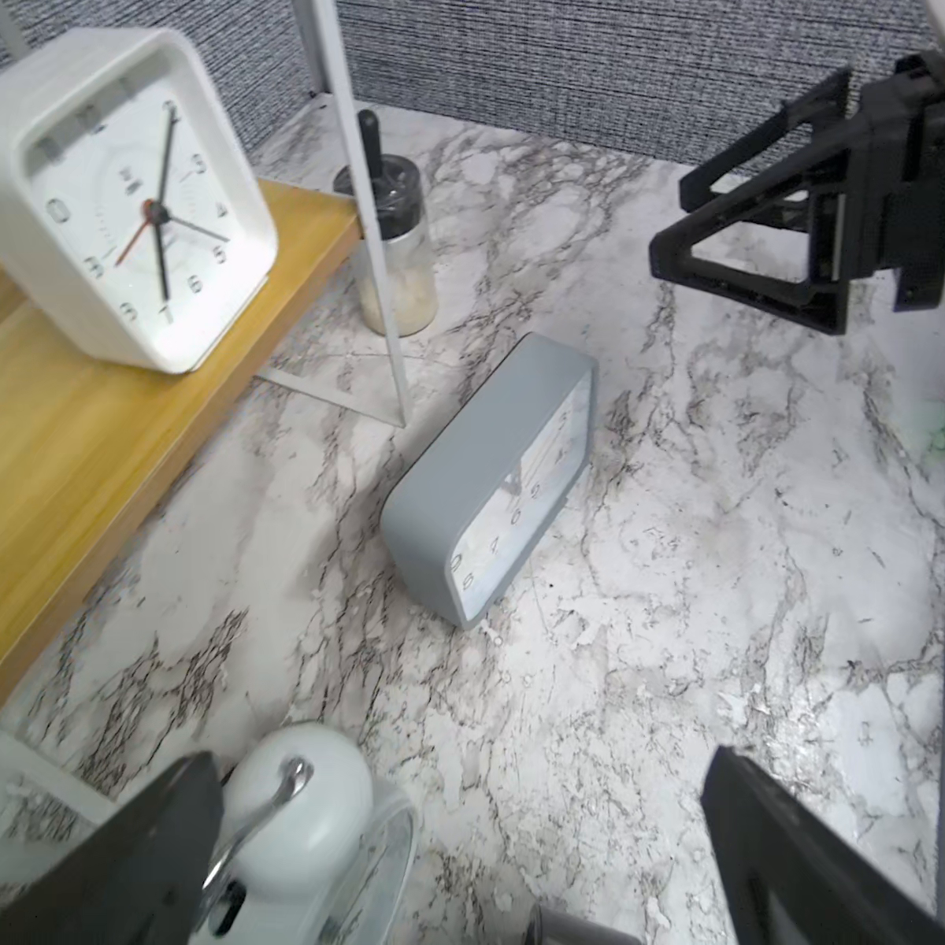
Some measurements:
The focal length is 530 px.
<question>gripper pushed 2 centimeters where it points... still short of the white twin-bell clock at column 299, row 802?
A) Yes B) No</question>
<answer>A</answer>
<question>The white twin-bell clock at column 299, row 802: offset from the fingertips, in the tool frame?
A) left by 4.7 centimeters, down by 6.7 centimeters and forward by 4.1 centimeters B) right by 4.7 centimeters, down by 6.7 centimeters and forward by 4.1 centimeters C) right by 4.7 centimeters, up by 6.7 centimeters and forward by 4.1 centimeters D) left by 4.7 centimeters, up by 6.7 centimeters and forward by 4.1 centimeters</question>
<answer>A</answer>
